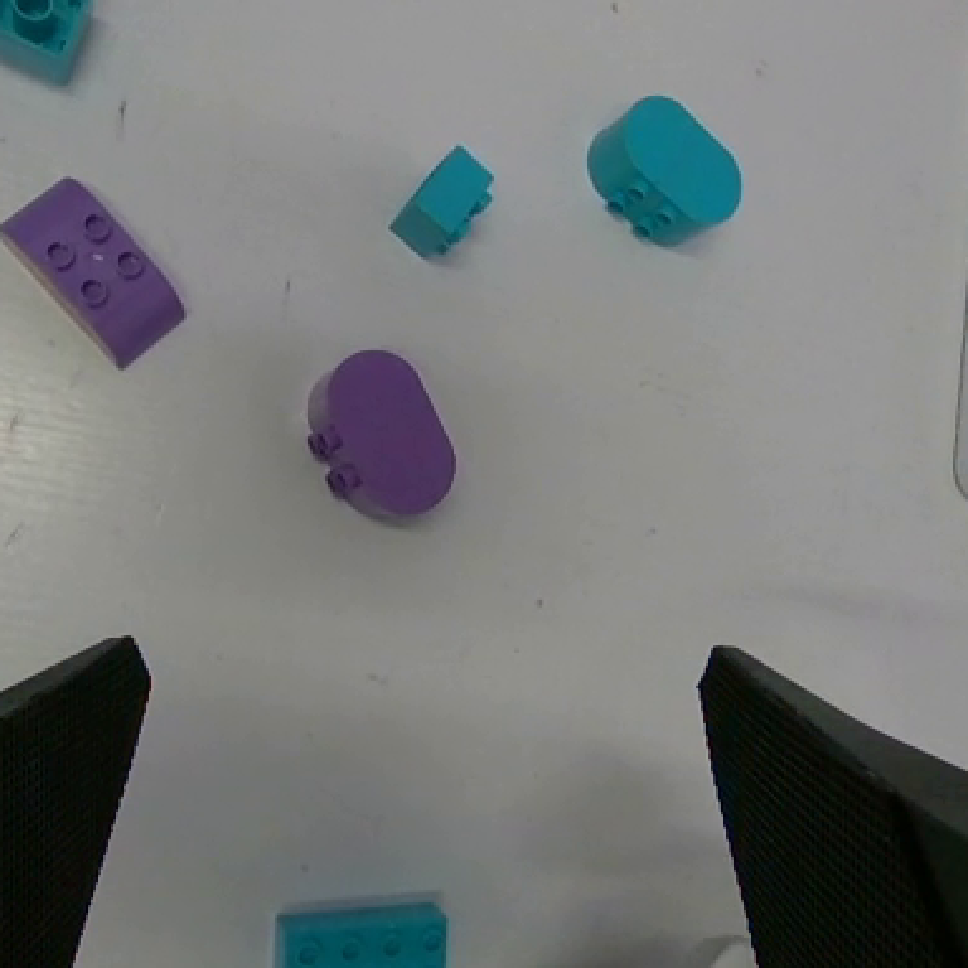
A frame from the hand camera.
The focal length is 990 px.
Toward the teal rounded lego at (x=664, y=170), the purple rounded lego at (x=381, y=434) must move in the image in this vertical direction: up.
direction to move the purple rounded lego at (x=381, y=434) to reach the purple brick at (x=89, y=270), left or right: left
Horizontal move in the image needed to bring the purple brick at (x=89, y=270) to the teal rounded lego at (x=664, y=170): right.
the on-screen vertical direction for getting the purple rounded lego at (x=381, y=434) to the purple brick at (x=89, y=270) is up
